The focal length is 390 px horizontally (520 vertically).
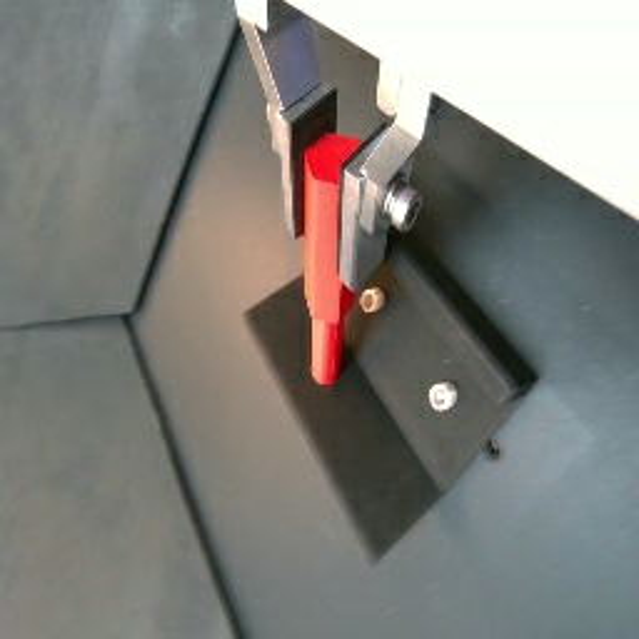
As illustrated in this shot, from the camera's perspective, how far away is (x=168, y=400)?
0.344 metres

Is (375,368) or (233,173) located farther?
(233,173)

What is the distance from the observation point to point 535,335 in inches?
6.46

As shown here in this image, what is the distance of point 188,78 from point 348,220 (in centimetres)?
23.7

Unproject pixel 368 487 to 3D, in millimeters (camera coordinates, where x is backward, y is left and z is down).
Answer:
(-181, -26, 59)

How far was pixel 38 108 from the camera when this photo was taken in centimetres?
31.5

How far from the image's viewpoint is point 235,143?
29.2 cm

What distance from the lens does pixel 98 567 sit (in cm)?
29.3

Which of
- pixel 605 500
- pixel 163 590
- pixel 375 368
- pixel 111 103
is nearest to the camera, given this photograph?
pixel 605 500

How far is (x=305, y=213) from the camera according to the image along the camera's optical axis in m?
0.147

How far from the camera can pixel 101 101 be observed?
0.308 m

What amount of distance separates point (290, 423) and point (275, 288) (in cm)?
6.8

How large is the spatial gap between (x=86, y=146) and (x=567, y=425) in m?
0.364

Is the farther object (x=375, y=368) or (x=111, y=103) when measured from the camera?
(x=111, y=103)

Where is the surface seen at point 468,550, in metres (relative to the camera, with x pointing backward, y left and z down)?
(-0.180, -0.072, 0.081)

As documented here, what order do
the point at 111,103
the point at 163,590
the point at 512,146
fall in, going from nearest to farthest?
the point at 512,146 → the point at 163,590 → the point at 111,103

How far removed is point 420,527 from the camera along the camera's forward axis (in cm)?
19.4

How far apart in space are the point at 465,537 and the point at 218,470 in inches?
7.29

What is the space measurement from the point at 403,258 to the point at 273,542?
0.179 m

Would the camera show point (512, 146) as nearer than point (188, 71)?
Yes

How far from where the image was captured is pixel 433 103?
0.319 feet

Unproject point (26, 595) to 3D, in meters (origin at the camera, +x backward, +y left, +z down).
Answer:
(-0.288, 0.213, 0.154)

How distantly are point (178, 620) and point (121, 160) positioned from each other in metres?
0.273
